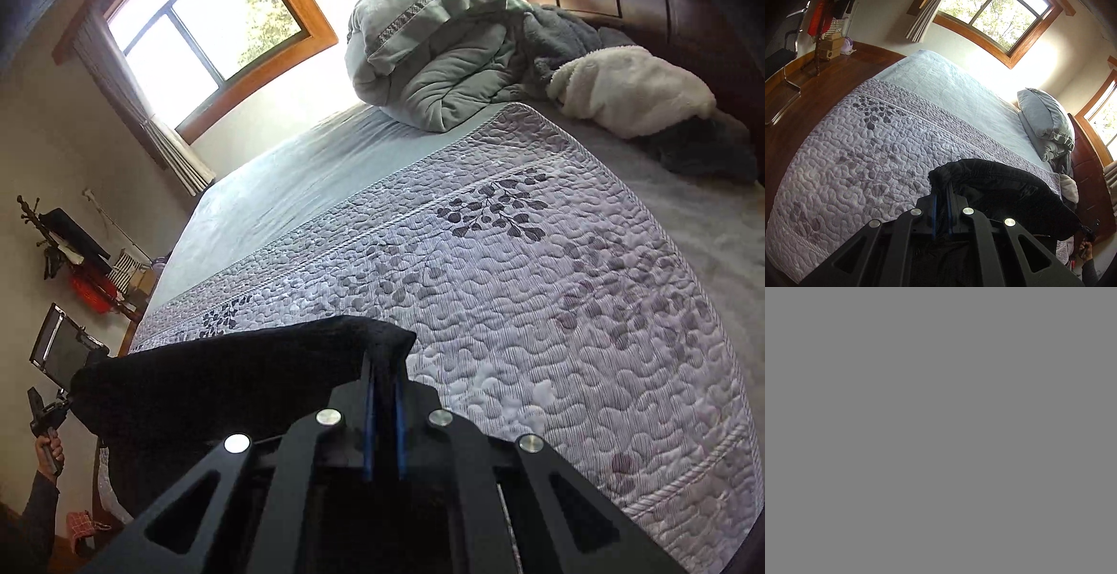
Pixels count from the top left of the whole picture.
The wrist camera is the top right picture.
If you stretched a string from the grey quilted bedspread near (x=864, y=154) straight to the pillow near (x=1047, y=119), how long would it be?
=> 134.0 centimetres
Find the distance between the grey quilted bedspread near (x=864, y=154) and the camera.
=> 27.9 centimetres
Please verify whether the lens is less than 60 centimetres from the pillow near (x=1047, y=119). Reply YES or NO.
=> NO
